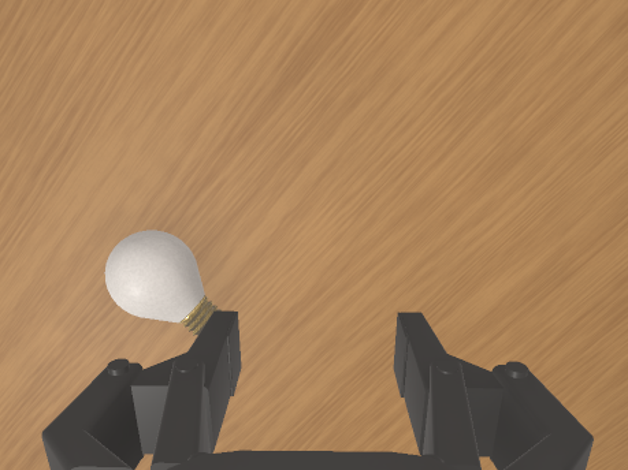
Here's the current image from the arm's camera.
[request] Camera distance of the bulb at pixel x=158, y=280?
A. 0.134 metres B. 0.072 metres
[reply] A
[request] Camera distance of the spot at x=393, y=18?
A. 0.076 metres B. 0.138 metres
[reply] B
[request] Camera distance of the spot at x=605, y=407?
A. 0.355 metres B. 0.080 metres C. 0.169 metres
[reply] C
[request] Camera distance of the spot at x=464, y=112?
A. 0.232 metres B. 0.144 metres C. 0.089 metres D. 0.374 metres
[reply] B
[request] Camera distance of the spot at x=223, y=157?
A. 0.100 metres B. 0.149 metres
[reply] B
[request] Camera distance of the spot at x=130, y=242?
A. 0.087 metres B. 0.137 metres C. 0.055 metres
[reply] B
